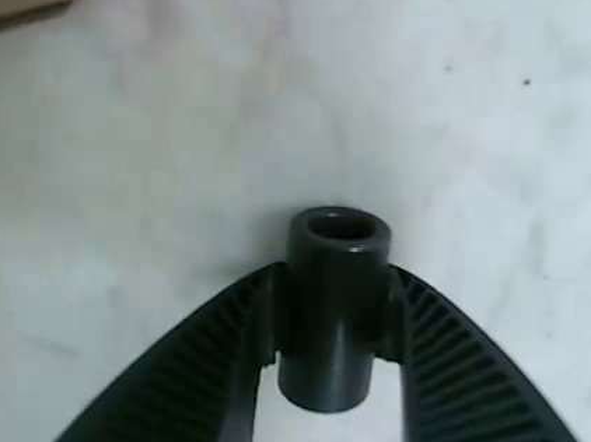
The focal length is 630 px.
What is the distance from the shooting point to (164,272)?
134 mm

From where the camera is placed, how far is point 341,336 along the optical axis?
0.391 feet

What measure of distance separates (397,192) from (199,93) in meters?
0.042

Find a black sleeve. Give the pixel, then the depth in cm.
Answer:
(334, 308), 11.7 cm

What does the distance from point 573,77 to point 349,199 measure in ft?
0.154

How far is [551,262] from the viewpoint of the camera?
0.411 ft

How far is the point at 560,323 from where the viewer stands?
0.131m

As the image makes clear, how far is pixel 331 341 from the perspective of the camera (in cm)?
12.0

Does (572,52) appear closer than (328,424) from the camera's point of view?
Yes

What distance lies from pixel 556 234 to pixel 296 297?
0.053 m

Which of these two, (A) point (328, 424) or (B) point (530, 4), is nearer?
(B) point (530, 4)

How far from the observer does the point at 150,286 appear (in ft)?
0.446

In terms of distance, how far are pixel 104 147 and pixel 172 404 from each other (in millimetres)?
55

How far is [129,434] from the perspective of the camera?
8.8 centimetres

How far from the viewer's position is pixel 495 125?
11.5cm

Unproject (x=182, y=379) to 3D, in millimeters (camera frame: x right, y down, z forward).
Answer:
(-17, 24, 97)

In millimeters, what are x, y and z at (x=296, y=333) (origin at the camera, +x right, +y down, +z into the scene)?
(0, 22, 123)
